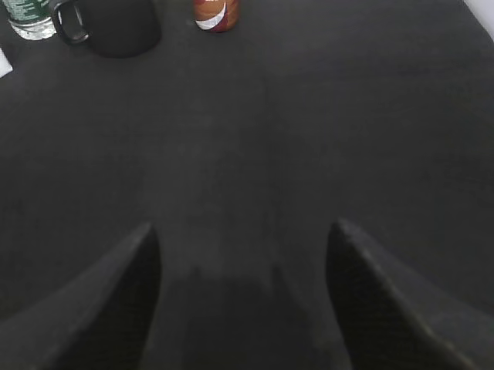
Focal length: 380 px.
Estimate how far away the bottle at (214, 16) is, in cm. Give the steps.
Real span ≈ 5.0 cm
Edge pixels: (195, 16), (238, 16)
Span in the image = 238 - 195 = 43 px
Distance = focal length · real span / span in the image = 380 · 5.0 / 43 = 44.2 cm
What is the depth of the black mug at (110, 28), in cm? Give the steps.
Real span ≈ 10.5 cm
Edge pixels: (55, 28), (160, 28)
Span in the image = 160 - 55 = 105 px
Distance = focal length · real span / span in the image = 380 · 10.5 / 105 = 38.0 cm
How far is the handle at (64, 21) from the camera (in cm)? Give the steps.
Real span ≈ 2.7 cm
Edge pixels: (54, 25), (81, 16)
Span in the image = √((81 - 54)² + (25 - 16)²) = 28 px
Distance = focal length · real span / span in the image = 380 · 2.7 / 28 = 36.6 cm
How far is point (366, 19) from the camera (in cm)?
43.9
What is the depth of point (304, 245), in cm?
26.8
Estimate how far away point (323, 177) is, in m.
0.303
